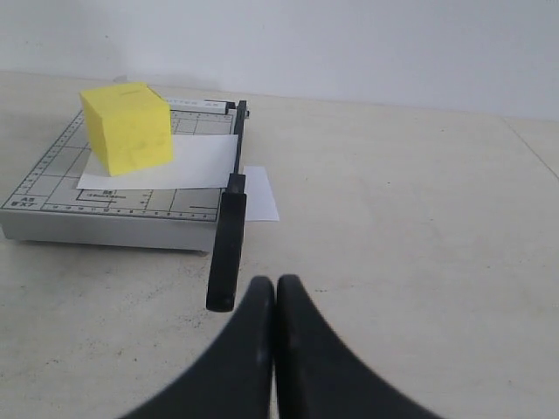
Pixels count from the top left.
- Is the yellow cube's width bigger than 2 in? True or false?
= true
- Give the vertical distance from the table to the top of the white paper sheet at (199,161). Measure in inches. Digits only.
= 1.6
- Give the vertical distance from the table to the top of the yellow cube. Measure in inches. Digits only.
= 4.0
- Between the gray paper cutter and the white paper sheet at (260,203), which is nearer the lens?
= gray paper cutter
